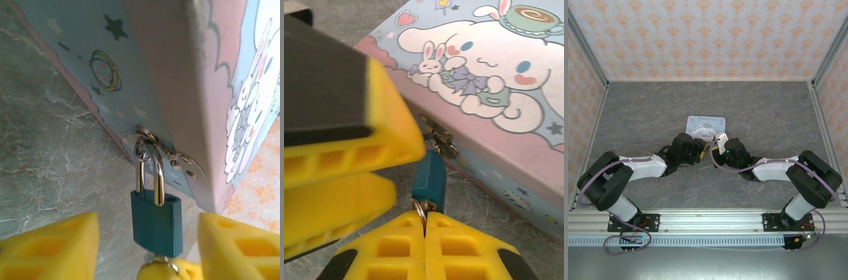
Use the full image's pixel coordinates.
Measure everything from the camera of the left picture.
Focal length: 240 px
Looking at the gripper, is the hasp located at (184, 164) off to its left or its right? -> Right
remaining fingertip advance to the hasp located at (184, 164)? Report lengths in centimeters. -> 1.6 cm
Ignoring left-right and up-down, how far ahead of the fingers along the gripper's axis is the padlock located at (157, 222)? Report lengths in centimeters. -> 0.5 cm
